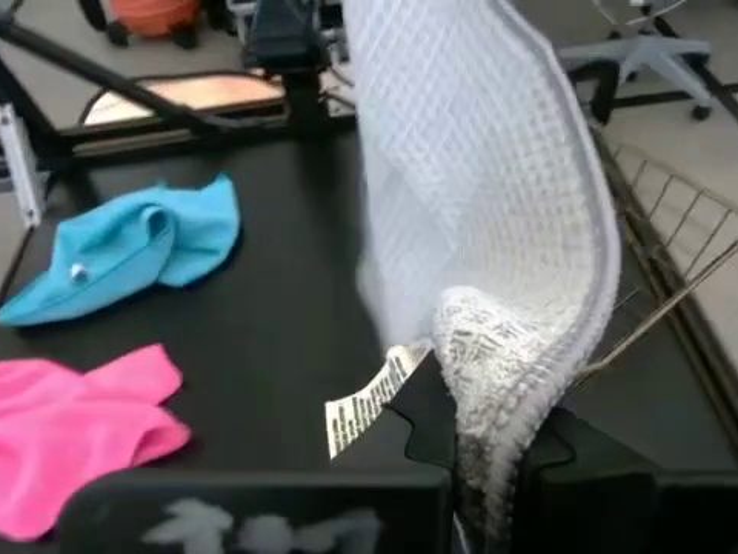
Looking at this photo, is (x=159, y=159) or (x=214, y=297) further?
(x=159, y=159)

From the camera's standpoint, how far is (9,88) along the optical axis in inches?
25.15

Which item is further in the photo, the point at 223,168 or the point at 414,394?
the point at 223,168

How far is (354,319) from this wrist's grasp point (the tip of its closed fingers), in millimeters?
421

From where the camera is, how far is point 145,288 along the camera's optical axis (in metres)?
0.59

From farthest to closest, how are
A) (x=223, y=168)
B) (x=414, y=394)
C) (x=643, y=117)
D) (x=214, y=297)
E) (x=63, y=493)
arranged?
1. (x=643, y=117)
2. (x=223, y=168)
3. (x=214, y=297)
4. (x=63, y=493)
5. (x=414, y=394)

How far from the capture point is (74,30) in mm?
2800

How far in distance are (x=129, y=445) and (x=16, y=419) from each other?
10.5cm

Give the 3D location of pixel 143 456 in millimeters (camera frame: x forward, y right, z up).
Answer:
(450, -197, -158)

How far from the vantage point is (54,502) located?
16.97 inches

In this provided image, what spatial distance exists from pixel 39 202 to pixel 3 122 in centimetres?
10.3

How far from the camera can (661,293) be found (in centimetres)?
49.0

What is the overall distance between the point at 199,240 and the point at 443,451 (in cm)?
57.3

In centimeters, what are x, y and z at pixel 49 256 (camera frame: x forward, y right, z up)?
(63.2, -38.7, 2.5)

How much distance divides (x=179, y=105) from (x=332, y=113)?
0.20m

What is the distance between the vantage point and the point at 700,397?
0.43 meters

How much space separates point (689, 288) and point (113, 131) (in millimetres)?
768

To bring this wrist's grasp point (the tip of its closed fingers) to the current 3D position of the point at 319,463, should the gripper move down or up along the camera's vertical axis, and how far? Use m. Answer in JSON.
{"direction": "down", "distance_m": 0.145}

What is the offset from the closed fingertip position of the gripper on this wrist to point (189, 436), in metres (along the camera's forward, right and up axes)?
(0.357, -0.181, -0.126)

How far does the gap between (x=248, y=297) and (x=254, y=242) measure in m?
0.08

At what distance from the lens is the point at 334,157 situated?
0.69 meters

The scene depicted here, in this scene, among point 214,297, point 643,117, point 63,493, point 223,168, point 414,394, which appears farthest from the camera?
point 643,117

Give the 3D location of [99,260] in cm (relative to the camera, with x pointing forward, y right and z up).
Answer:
(58.4, -30.4, 1.8)

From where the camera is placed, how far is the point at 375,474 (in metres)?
0.04

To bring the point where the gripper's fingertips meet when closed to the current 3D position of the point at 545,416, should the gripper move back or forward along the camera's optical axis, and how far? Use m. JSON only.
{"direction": "back", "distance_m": 0.038}

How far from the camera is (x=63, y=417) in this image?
0.46 m

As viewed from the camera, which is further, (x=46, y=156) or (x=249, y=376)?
(x=46, y=156)
